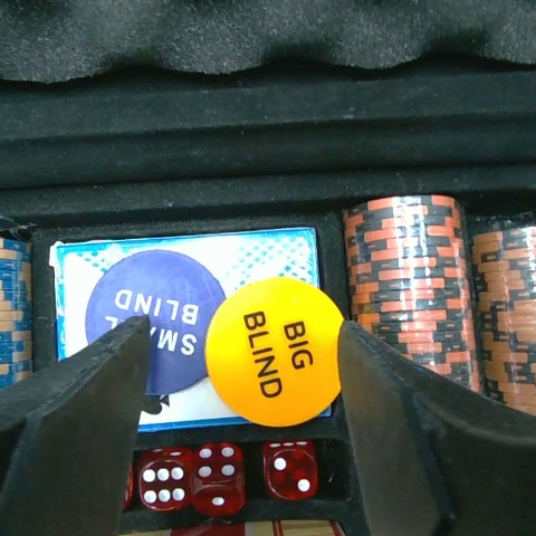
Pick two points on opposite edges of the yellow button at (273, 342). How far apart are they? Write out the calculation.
Real span: about 4.8 cm
Opposite edges: (271, 426), (275, 278)
Span in the image = sqrt((275 - 271)^2 + (426 - 278)^2) = 148 px
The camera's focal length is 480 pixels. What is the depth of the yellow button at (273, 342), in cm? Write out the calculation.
Distance = focal length * real span / span in the image = 480 * 4.8 / 148 = 15.6 cm
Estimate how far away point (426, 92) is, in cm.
14.1
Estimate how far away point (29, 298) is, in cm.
16.2
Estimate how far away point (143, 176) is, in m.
0.15
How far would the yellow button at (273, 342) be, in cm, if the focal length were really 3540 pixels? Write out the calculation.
Distance = focal length * real span / span in the image = 3540 * 4.8 / 148 = 114.8 cm
